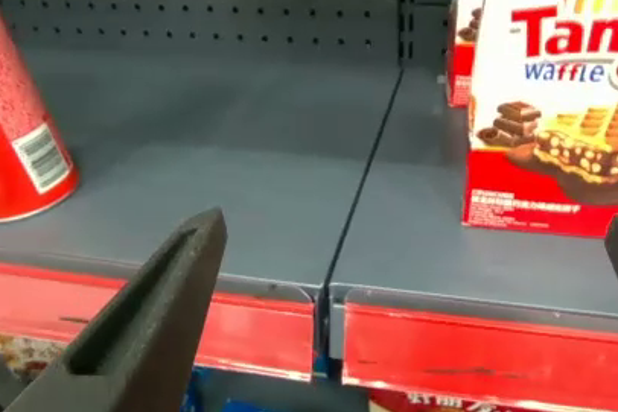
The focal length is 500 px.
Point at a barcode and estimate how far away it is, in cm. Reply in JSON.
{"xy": [40, 158], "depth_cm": 29.0}
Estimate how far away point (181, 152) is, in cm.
35.3
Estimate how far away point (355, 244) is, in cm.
27.3
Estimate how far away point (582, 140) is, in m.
0.24
